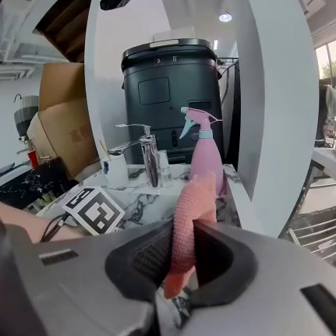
**Question:** What depth would a depth sensor at the camera report for the cloth at (189, 214)? I need it in inches.
**Answer:** It's 3.9 inches away.

**Question:** distance from camera to the spot at pixel (286, 150)? I need it in inches.
**Answer:** Estimated at 9.6 inches.

**Question:** Checking: how far is the spot at pixel (183, 269) from my camera right now? I need it in inches.
**Answer:** 3.5 inches, roughly.

**Question:** How far into the scene is the black bin at (171, 90), counting from the camera? I need it in inches.
**Answer:** About 19.7 inches from the camera.

**Question:** How much more depth does the spot at pixel (175, 87) have than the spot at pixel (86, 223)? I need it in inches.
**Answer:** It's 13.4 inches farther away.

**Question:** At what distance from the camera does the spot at pixel (254, 85) appear? I need it in inches.
**Answer:** The depth is 10.0 inches.

**Question:** camera to the spot at pixel (267, 158) distance pls
I need it in inches.
**Answer:** The spot at pixel (267, 158) sits about 10.8 inches away.

**Question:** How far away does the spot at pixel (283, 123) sit from the point where this was shot? I need it in inches.
**Answer:** Close to 8.6 inches.

